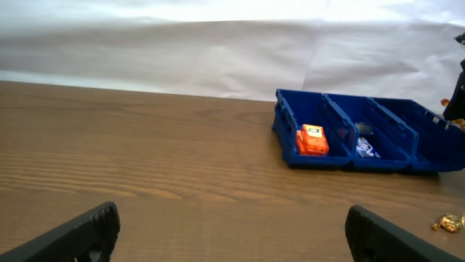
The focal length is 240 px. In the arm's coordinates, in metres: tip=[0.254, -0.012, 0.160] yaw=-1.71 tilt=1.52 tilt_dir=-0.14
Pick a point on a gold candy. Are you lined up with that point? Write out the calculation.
Gold candy: at (451, 223)
Going straight down, the gripper lands: below the image
Gap right in the image ≈ 0.304 m
Gap up in the image ≈ 0.162 m
Image right, in the arm's axes = (cos(yaw), sin(yaw)) = (cos(-1.71), sin(-1.71)) = (-0.139, -0.990)
Image up, in the arm's axes = (-sin(yaw), cos(yaw)) = (0.990, -0.139)
Move = gap right · image right + gap up · image up = 0.304 · (-0.139, -0.990) + 0.162 · (0.990, -0.139) = (0.118, -0.323) m
Target = tip + move = (0.254, -0.012) + (0.118, -0.323) = (0.372, -0.335) m
Length of the move = √(0.118² + (-0.323)²) = 0.344 m
Lined up (within 0.02 m)? 0.344 ≥ 0.02, so no
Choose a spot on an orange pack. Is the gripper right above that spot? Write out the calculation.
Orange pack: at (312, 145)
Going straight down, the gripper lands: below the image
Gap right in the image ≈ 0.136 m
Gap up in the image ≈ 0.266 m
Image right, in the arm's axes = (cos(yaw), sin(yaw)) = (cos(-1.71), sin(-1.71)) = (-0.139, -0.990)
Image up, in the arm's axes = (-sin(yaw), cos(yaw)) = (0.990, -0.139)
Move = gap right · image right + gap up · image up = 0.136 · (-0.139, -0.990) + 0.266 · (0.990, -0.139) = (0.244, -0.172) m
Target = tip + move = (0.254, -0.012) + (0.244, -0.172) = (0.498, -0.184) m
Length of the move = √(0.244² + (-0.172)²) = 0.299 m
Lined up (within 0.02 m)? 0.299 ≥ 0.02, so no
